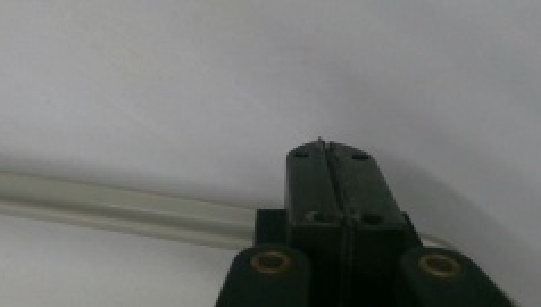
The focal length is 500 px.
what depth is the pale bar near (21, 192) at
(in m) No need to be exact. 0.13
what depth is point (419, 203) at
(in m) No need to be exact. 0.13
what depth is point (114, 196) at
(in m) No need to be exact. 0.13
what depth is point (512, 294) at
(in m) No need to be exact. 0.12
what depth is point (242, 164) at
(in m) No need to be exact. 0.13
